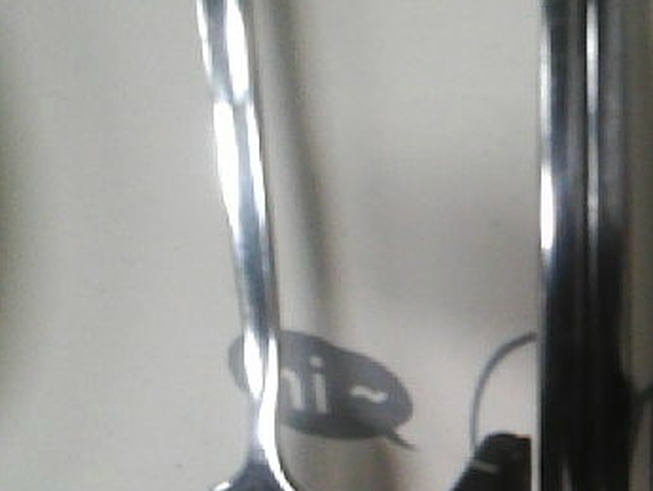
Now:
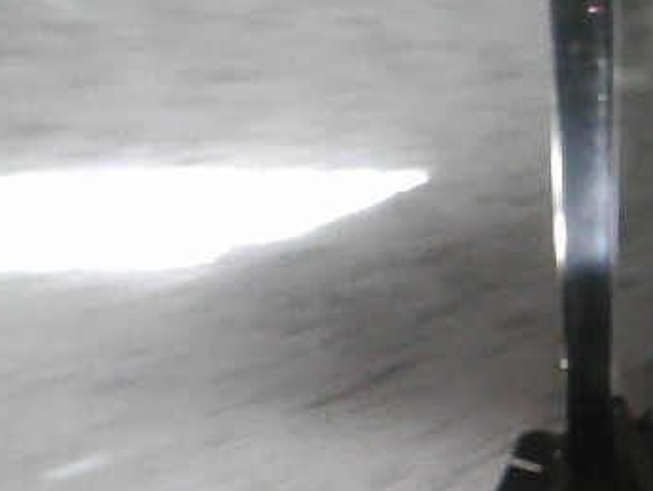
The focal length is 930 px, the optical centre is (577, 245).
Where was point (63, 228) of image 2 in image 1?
out of view
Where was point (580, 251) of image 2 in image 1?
moved
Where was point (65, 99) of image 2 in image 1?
out of view
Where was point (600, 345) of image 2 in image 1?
moved
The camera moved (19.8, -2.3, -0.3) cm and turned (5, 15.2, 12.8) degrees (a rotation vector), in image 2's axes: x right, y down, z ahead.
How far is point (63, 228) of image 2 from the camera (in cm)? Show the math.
In image 1: out of view, so can't triangulate
Estimated depth ≈ 12.2 cm
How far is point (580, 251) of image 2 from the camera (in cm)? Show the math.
In image 1: it moved, so can't triangulate
Estimated depth ≈ 12.2 cm
